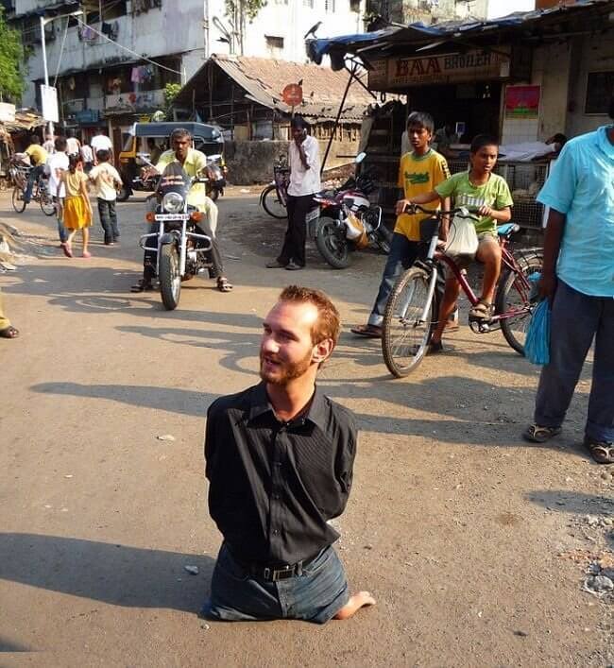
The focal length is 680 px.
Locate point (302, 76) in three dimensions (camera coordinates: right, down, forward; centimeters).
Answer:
(-19, -1165, 3067)

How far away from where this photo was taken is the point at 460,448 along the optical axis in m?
3.99

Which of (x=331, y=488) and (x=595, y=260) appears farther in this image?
(x=595, y=260)

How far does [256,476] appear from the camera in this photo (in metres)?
2.29

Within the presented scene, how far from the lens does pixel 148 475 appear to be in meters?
3.64

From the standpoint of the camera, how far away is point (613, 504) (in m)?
3.37

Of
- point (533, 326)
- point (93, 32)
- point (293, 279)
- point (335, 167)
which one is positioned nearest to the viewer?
point (533, 326)

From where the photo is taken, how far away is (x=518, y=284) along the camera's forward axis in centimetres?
565

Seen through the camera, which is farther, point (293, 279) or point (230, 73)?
point (230, 73)

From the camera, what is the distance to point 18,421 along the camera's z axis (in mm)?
4359

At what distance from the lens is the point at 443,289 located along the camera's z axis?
18.0ft

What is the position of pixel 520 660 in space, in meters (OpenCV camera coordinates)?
(0.74, 1.13, 2.34)

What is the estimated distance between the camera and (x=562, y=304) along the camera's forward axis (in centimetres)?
380

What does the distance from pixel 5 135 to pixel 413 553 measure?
28.6 metres

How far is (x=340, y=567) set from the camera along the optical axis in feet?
8.34

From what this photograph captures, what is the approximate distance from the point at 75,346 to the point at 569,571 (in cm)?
453

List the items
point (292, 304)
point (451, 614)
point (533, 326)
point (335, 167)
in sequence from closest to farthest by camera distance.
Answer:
point (292, 304), point (451, 614), point (533, 326), point (335, 167)

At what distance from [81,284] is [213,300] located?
2.03 m

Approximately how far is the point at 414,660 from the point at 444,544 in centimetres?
75

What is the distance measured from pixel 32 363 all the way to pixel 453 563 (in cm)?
395

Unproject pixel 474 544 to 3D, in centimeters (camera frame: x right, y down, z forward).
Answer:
(75, 94, 302)

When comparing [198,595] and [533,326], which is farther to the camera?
[533,326]

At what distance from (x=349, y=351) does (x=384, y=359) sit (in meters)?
0.88
